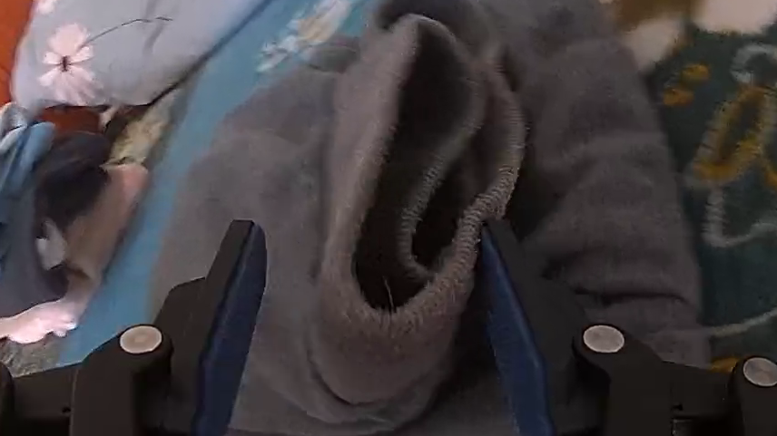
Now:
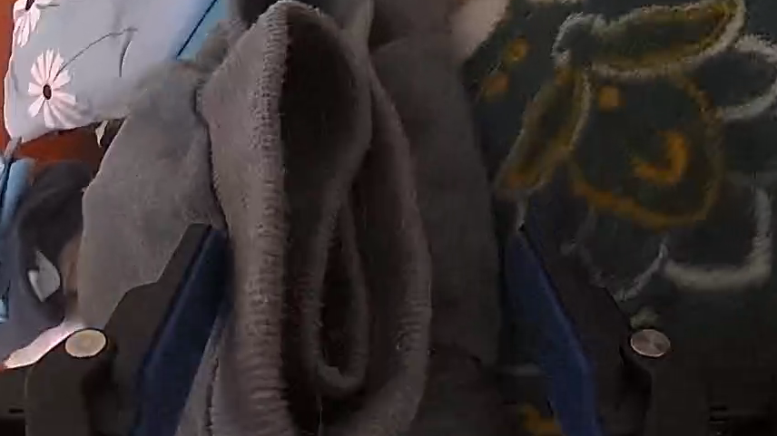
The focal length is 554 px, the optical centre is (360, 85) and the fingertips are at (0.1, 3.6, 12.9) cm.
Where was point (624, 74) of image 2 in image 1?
out of view
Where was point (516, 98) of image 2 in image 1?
[701, 107]
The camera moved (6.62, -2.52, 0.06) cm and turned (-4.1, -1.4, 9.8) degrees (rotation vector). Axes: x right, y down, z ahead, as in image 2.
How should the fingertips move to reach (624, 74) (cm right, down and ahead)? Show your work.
Match in image 1: out of view, so can't triangulate
Depth ≈ 11.6 cm
Right of the camera ≈ 6.0 cm
Down from the camera ≈ -0.2 cm
From the fingertips = (right, down, depth) − fingertips = (6.0, -0.2, 11.6) − (0.1, 3.6, 12.9) = (5.9, -3.8, -1.3) cm
Would the fingertips close on that exact spot? no
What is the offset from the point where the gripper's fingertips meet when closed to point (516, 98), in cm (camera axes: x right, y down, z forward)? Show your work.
Match in image 1: (701, 107)
Lens distortion: too large to triangulate
Depth ≈ 14.5 cm
Right of the camera = (x − centre x) × depth ÷ focal length = (516 − 360) × 14.5 ÷ 554 = 4.1 cm
Down from the camera = (y − centre y) × depth ÷ focal length = (98 − 85) × 14.5 ÷ 554 = 0.3 cm
From the fingertips = (right, down, depth) − fingertips = (4.1, 0.3, 14.5) − (0.1, 3.6, 12.9) = (4.0, -3.3, 1.6) cm
Would the fingertips close on that exact spot? no
